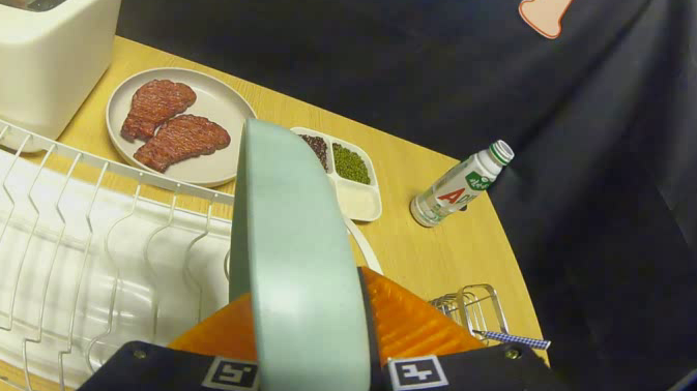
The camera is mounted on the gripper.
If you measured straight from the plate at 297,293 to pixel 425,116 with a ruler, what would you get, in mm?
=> Approximately 826 mm.
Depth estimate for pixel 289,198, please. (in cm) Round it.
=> About 9 cm from the camera.
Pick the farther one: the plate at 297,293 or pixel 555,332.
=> Farther: pixel 555,332
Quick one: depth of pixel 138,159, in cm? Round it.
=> 29 cm from the camera.
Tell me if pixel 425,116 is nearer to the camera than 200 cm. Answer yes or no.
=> Yes
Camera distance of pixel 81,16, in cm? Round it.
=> Maybe 19 cm.
